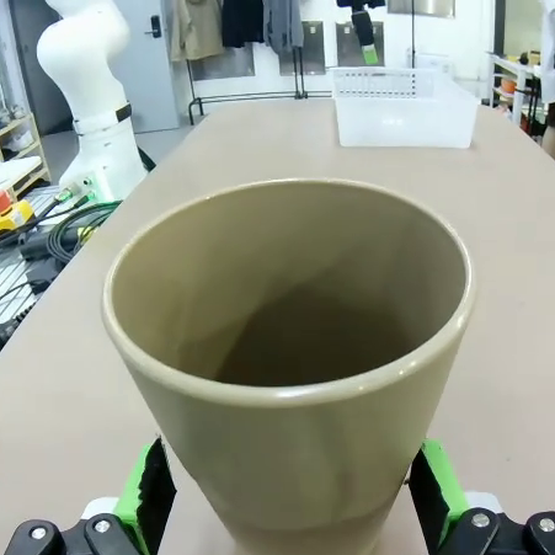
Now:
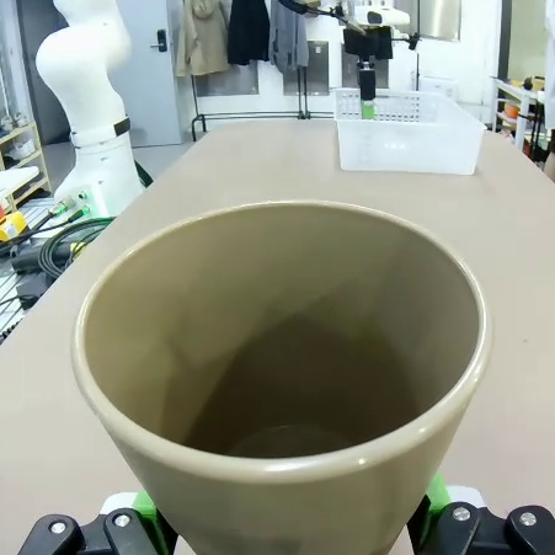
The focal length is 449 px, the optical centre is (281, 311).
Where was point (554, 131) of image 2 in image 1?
[551, 105]
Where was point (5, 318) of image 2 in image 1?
[17, 303]
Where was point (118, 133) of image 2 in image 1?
[120, 119]
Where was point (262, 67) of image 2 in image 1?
[258, 48]
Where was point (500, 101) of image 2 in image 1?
[496, 76]
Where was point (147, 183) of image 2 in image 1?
[149, 168]
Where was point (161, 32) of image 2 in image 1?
[155, 18]
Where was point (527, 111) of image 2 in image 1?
[523, 85]
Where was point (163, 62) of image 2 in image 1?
[157, 47]
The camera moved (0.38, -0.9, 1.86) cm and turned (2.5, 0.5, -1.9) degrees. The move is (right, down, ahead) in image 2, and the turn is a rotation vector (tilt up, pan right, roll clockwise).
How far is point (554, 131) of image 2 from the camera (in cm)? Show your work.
In image 1: (551, 105)
Lens distortion: too large to triangulate
Depth by eye ≈ 176.4 cm
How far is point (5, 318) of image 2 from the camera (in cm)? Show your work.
In image 1: (17, 303)
Lens distortion: too large to triangulate
Depth by eye ≈ 60.4 cm
